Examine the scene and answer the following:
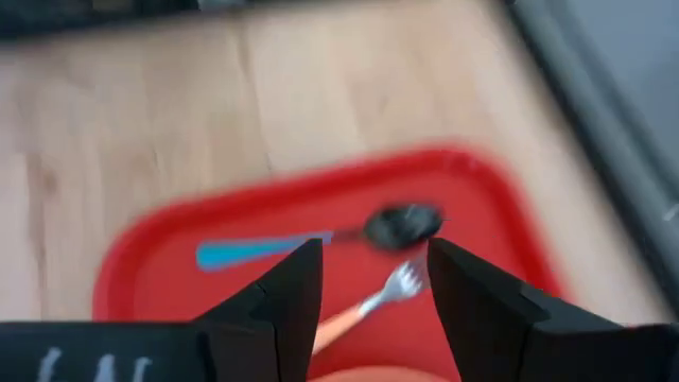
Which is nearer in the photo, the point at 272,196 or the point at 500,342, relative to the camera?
the point at 500,342

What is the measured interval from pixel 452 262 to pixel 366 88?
0.972 feet

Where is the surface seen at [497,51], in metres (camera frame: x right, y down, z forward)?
(0.177, -0.161, 0.387)

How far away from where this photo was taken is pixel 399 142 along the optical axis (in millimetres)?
335

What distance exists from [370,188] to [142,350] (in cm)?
28.4

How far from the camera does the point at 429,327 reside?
279mm

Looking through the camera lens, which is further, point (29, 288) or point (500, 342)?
point (29, 288)

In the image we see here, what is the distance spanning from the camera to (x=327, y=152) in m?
0.33

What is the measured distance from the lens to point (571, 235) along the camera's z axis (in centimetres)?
31.8

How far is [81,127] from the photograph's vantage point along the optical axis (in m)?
0.31

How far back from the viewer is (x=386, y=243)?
29.6 centimetres

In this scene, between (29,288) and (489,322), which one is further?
(29,288)

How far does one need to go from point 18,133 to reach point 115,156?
0.09 m

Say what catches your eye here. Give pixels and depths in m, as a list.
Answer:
- blue-handled spoon (278, 247): 0.289 m
- orange-handled fork (370, 300): 0.281 m

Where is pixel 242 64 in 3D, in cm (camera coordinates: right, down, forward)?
(-10.1, -13.2, 35.0)

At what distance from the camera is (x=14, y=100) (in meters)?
0.31

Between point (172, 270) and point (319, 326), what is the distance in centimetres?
12.7

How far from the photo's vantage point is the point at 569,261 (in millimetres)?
309
